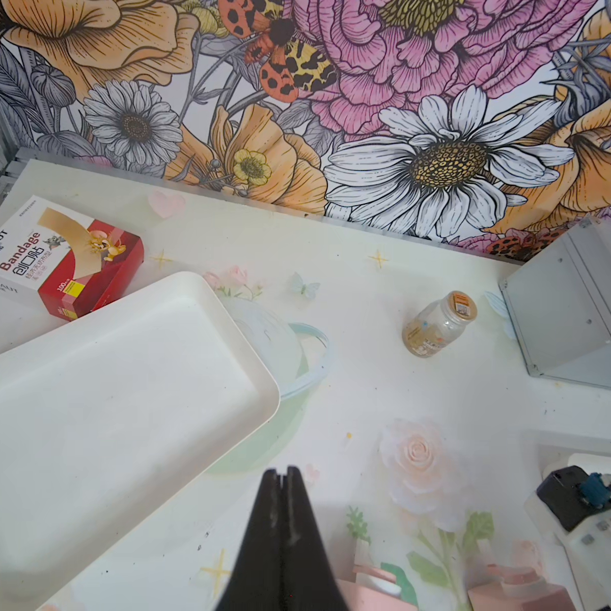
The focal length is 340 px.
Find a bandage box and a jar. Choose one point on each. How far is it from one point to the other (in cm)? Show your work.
Bandage box: pixel (59, 261), depth ≈ 36.3 cm
Jar: pixel (436, 327), depth ≈ 43.1 cm
Gap in the image plane ≈ 43.5 cm
Depth gap = 43.1 - 36.3 = 6.8 cm
Straight-line distance = √(gap in the image plane² + depth gap²) = √(43.5² + 6.8²) = 44.0 cm
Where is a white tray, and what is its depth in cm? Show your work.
Position in the image: (62, 438)
Opposite edges: (45, 334), (133, 526)
Span in the image = √((133 - 45)² + (526 - 334)²) = 211 px
True span ≈ 18.7 cm
Depth = focal length × true span / span in the image = 340 × 18.7 / 211 = 30.1 cm
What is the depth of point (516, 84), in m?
0.416
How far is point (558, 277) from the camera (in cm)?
48.6
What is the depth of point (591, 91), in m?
0.417
